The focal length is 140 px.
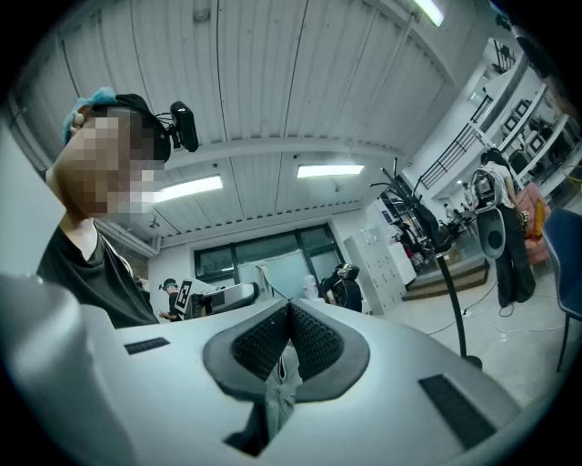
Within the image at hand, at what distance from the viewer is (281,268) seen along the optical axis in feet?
10.609

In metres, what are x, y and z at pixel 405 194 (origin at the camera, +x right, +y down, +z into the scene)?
(0.832, -0.272, 0.814)

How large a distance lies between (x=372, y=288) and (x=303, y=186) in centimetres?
258.4

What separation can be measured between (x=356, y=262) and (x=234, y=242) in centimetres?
299.4

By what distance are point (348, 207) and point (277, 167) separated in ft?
8.580

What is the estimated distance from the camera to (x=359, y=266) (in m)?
2.865

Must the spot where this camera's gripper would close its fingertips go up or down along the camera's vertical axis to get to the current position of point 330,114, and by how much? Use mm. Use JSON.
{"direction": "up", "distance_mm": 1584}

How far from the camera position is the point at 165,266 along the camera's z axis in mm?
2385

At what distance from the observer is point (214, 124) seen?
1.159 metres

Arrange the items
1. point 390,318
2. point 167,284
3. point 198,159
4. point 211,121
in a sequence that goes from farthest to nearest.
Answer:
1. point 390,318
2. point 167,284
3. point 198,159
4. point 211,121

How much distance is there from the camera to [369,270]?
2629 mm

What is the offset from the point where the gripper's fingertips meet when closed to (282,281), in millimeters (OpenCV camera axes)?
(-193, 1119, 2998)

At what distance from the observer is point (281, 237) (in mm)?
3593

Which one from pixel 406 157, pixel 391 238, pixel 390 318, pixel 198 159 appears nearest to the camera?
pixel 198 159

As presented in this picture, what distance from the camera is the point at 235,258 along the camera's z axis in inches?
124.41

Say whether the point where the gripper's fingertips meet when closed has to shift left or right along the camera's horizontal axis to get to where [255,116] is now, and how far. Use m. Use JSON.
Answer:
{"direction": "left", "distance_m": 0.384}

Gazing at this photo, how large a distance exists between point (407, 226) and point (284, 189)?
12.038 ft

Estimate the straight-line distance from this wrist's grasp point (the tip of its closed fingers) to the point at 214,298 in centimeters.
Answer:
18.0

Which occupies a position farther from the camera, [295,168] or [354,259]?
[354,259]

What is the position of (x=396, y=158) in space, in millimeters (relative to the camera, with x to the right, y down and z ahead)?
(777, -539, 799)

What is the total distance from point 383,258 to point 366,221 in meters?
1.338

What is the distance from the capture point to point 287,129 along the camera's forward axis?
4.968 feet

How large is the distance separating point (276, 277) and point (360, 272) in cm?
194.2

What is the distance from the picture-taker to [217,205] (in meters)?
2.336

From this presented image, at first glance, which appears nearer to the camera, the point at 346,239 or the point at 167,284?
the point at 167,284

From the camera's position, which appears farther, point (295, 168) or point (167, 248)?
point (167, 248)

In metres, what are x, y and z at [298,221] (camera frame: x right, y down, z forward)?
(0.193, -0.248, 3.375)
